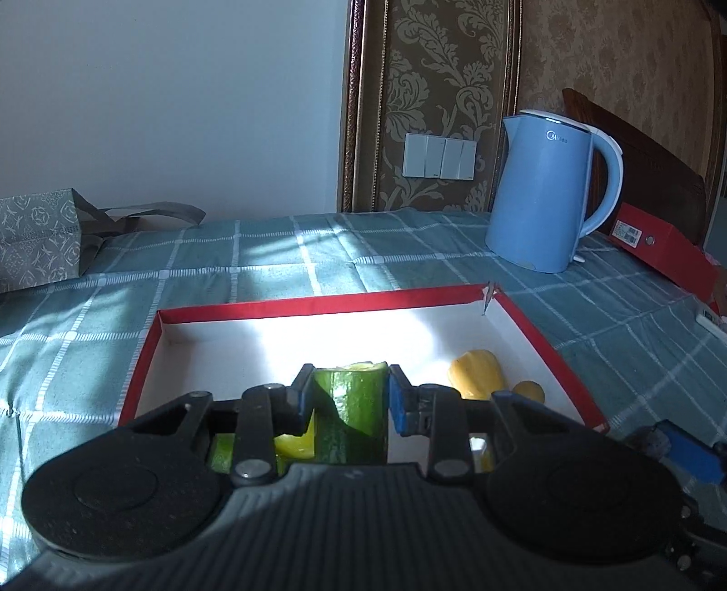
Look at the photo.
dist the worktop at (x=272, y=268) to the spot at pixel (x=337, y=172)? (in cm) about 30.3 cm
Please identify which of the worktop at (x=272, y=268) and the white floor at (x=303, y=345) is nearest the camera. the white floor
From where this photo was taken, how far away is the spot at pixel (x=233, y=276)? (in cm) about 37.5 cm
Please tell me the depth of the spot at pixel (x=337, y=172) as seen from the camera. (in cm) about 61.7 cm
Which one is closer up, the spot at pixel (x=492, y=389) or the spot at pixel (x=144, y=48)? the spot at pixel (x=492, y=389)
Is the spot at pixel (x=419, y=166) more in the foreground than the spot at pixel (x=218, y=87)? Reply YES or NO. NO
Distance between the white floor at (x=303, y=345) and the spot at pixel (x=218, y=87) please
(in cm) about 52.4 cm
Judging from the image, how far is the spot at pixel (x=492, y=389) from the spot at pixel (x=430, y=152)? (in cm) about 55.0 cm
